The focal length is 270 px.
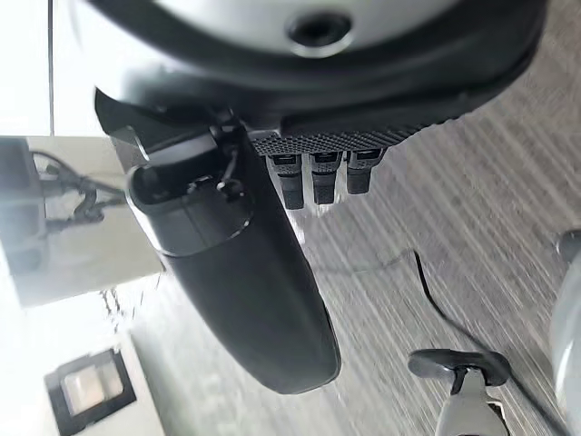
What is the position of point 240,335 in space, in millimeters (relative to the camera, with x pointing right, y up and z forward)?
(-13, -29, 73)

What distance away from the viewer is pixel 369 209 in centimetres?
70.4

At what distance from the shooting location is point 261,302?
69 mm

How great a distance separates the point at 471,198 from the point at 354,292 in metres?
0.39

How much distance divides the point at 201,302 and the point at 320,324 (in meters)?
0.03

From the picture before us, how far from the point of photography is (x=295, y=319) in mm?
72

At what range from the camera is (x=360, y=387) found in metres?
0.83

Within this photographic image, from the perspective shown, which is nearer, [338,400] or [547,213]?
[547,213]

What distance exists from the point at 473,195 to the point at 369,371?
1.848ft

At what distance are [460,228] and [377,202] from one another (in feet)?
0.62

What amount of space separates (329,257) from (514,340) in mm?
452

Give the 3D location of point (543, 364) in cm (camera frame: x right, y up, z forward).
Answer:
(48.4, -26.5, 51.5)

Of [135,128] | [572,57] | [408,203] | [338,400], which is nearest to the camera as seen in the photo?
[135,128]

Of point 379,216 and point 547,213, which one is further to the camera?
point 379,216

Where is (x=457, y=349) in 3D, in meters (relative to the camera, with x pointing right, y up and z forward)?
(0.379, -0.278, 0.616)

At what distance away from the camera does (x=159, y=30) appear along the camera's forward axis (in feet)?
0.13

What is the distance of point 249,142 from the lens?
61 millimetres

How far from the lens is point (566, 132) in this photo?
0.45m

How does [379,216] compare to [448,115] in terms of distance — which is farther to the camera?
[379,216]

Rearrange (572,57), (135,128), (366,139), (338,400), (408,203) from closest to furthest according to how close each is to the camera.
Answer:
(135,128) → (366,139) → (572,57) → (408,203) → (338,400)

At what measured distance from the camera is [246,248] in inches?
2.50

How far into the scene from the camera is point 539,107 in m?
0.47
